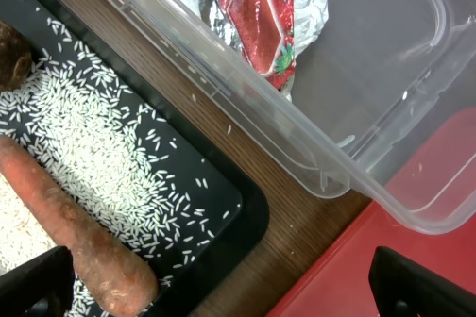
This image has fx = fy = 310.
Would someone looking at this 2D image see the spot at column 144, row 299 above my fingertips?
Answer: No.
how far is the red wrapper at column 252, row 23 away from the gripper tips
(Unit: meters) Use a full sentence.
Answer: Distance from the claw tips to the red wrapper at column 252, row 23 is estimated at 0.145 meters.
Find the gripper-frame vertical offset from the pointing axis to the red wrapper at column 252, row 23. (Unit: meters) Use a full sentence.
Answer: The up/down offset of the red wrapper at column 252, row 23 from the tool axis, in the gripper's own frame, is 0.063 meters up.
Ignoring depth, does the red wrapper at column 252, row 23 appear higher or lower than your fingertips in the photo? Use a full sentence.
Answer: The red wrapper at column 252, row 23 is higher in the photo.
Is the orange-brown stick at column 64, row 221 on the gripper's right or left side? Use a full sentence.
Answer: For alignment with the orange-brown stick at column 64, row 221, the direction of travel is left.
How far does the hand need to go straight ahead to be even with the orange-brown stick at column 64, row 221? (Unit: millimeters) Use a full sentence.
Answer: Looking down the gripper's axis, the fingertips are behind the orange-brown stick at column 64, row 221 by 82 millimeters.
